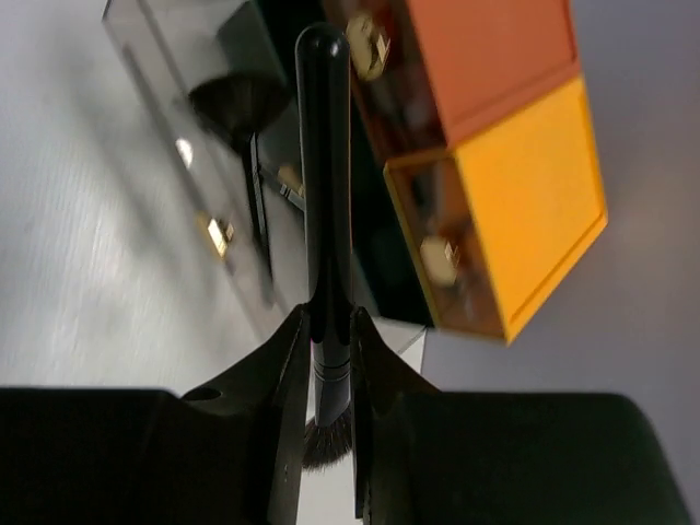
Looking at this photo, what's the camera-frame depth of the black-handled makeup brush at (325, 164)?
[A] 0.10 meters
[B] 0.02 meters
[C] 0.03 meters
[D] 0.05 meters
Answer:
[A] 0.10 meters
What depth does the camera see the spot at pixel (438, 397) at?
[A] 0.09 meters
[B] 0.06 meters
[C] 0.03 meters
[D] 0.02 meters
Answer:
[C] 0.03 meters
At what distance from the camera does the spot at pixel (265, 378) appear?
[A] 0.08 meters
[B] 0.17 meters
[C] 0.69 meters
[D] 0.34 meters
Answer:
[A] 0.08 meters
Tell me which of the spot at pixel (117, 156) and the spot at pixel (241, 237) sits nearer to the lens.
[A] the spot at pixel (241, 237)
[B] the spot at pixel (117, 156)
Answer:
[B] the spot at pixel (117, 156)
